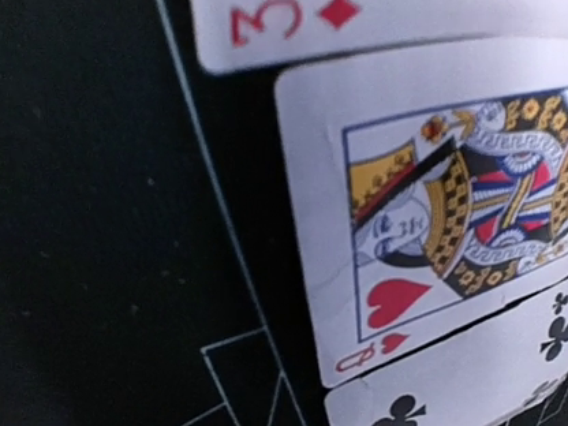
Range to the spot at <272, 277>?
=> 2.8 inches.
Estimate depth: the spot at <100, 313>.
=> 2.5 inches.
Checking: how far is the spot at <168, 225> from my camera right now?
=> 2.4 inches.
